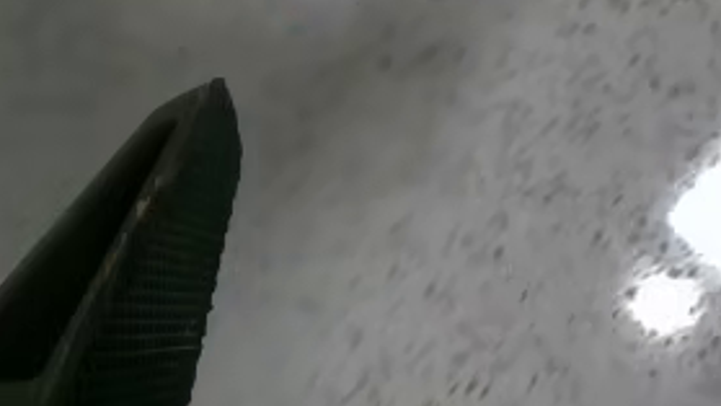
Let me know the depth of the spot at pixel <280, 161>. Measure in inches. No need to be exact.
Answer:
11 in
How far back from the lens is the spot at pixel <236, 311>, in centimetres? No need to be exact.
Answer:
30 cm
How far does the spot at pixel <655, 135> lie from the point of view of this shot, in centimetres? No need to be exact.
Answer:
27 cm
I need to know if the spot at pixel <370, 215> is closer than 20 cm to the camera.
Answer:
No
